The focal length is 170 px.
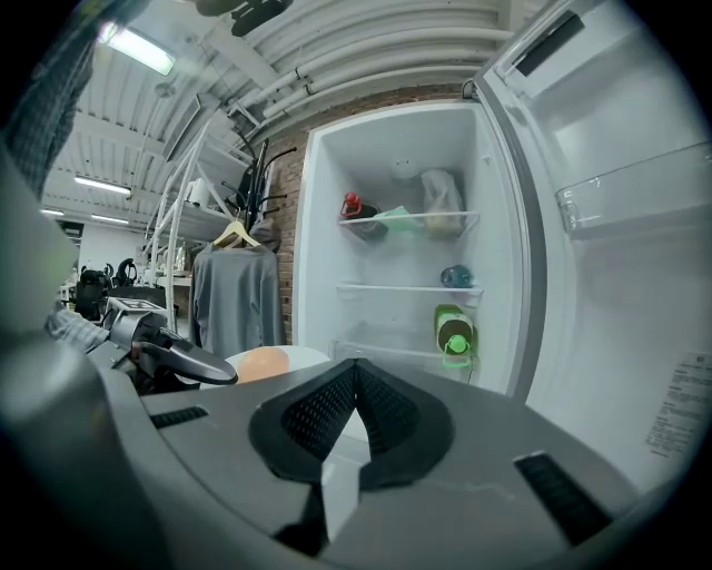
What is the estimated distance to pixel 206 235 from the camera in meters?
1.24

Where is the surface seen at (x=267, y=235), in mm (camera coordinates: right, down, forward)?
(-365, -195, 636)

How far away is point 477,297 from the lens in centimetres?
40.1

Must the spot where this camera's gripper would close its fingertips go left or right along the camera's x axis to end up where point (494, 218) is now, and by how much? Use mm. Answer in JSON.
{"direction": "right", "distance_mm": 299}

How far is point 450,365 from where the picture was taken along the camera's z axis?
343mm

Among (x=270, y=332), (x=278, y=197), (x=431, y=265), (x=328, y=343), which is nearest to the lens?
(x=328, y=343)

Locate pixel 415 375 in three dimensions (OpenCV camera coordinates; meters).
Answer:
(0.032, 0.051, 0.083)

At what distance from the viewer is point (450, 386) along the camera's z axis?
0.07 meters

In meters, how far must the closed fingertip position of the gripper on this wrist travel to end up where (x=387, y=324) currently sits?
0.65

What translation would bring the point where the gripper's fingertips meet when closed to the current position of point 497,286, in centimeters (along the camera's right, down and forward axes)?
(29.9, -4.5, 18.2)

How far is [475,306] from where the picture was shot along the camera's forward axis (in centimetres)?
41.5

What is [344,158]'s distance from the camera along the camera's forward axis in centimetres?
46.7

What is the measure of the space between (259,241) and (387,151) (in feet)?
1.87

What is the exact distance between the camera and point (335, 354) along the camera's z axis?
471 mm

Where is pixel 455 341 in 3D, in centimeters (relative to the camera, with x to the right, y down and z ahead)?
(22.3, 13.1, 33.6)

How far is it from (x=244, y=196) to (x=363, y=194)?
1.843 ft

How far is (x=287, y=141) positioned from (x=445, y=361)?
6.212 feet

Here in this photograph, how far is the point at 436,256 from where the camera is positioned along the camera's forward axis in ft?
2.16

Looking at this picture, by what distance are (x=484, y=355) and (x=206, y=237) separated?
211.0 cm

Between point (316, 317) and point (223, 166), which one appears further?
point (223, 166)

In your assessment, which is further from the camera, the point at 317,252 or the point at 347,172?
the point at 347,172

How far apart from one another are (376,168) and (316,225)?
0.31m

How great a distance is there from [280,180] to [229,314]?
1149mm

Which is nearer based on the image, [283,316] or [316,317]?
[316,317]

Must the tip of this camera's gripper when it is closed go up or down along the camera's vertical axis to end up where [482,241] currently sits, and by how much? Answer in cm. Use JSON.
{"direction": "up", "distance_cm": 15.9}

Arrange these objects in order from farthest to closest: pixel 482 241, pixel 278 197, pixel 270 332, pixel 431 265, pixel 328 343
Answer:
pixel 278 197
pixel 431 265
pixel 270 332
pixel 328 343
pixel 482 241

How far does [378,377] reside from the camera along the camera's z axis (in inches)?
3.24
